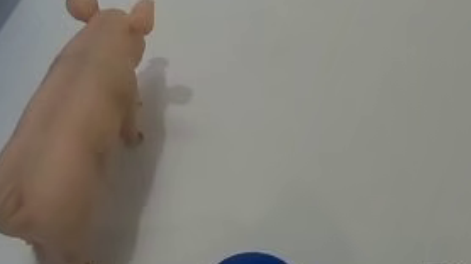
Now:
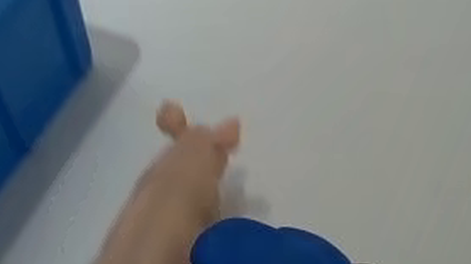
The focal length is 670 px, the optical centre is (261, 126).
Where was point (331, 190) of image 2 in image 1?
[254, 75]
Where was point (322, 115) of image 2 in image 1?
[245, 2]
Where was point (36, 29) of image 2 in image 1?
out of view
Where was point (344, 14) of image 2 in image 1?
out of view
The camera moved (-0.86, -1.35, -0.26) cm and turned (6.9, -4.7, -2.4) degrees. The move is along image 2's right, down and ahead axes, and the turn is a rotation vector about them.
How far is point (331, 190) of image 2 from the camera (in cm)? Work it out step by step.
In image 1: (254, 75)
Lens distortion: small
Corrected for the turn = (254, 75) rotated by (-6.9, 4.7, 2.4) degrees = (310, 157)
Shift in y = 157 − 190 = -33 px
Pixels from centre = 157 − 126 = 31 px
Depth = (focal length × move down − pixels from centre × move ahead) ÷ shift = (670 × (-1.35) − 31 × (-0.26)) ÷ (-33) = (-904.5 − (-8.06)) ÷ (-33) = -896.44 ÷ (-33) = 27.2 cm
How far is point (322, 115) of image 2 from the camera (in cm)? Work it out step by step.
In image 1: (245, 2)
Lens distortion: small
Corrected for the turn = (245, 2) rotated by (-6.9, 4.7, 2.4) degrees = (303, 84)
Shift in y = 84 − 115 = -31 px
Pixels from centre = 84 − 126 = -42 px
Depth = (focal length × move down − pixels from centre × move ahead) ÷ shift = (670 × (-1.35) − (-42) × (-0.26)) ÷ (-31) = (-904.5 − 10.92) ÷ (-31) = -915.42 ÷ (-31) = 29.5 cm
